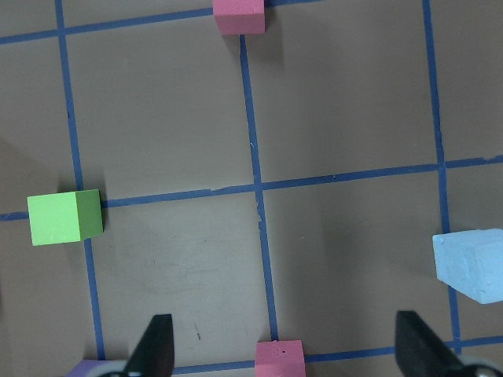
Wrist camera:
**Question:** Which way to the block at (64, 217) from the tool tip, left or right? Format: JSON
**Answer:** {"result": "left"}

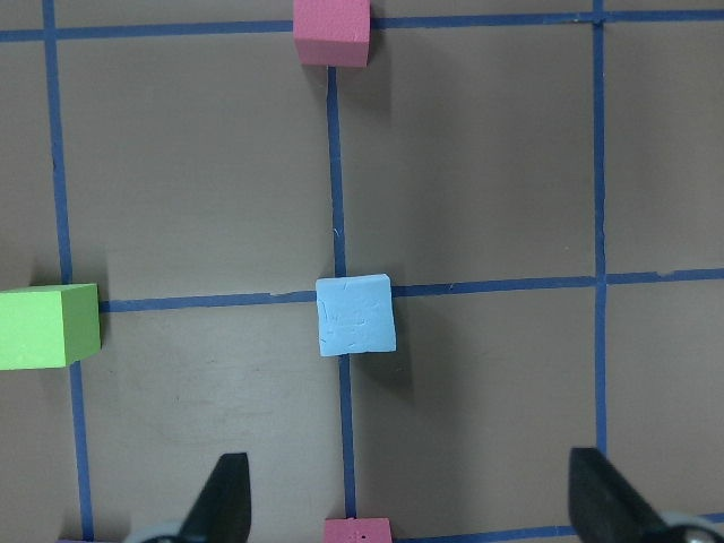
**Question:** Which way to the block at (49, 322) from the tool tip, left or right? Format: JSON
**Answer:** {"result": "left"}

